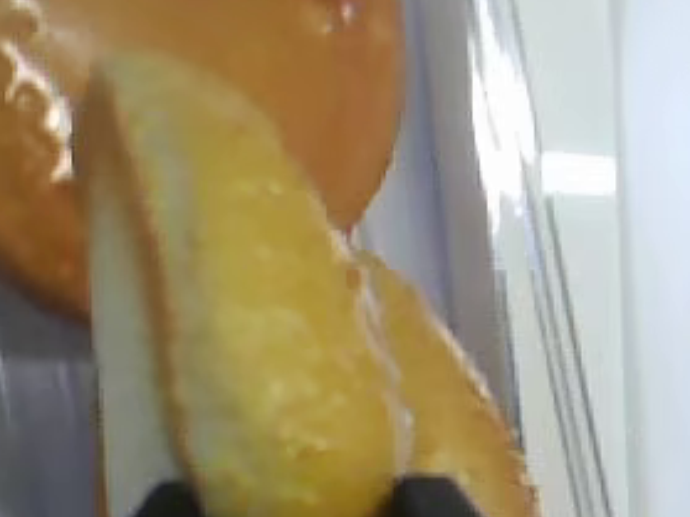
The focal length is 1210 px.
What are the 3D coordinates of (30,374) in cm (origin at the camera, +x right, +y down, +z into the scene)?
(-5.8, 2.2, 22.2)

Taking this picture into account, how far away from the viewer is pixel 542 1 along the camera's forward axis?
0.310 metres

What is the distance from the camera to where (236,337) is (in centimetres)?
10.7

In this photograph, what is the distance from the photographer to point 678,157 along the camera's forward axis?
0.330m

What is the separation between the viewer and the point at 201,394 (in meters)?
0.106

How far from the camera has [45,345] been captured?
0.224m

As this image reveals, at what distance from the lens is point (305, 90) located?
22.0 centimetres

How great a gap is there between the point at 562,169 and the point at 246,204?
0.663ft

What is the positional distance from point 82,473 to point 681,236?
0.178 metres

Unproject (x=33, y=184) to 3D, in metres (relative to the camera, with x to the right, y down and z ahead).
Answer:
(-0.049, -0.012, 0.191)

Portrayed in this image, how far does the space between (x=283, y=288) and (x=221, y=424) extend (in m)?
0.014

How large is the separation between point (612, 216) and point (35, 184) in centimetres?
16.9

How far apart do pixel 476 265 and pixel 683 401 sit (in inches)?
3.27

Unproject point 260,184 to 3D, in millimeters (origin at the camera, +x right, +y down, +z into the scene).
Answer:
(-8, -7, 117)

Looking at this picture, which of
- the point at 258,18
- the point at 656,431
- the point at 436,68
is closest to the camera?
the point at 258,18

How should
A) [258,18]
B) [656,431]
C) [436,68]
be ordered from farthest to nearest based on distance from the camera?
[656,431] → [436,68] → [258,18]

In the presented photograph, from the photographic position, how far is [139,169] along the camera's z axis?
0.116 m

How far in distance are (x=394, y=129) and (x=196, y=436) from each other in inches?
5.54

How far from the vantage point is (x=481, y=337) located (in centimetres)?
26.8

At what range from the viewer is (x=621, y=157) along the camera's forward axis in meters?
0.318

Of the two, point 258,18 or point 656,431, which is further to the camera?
point 656,431
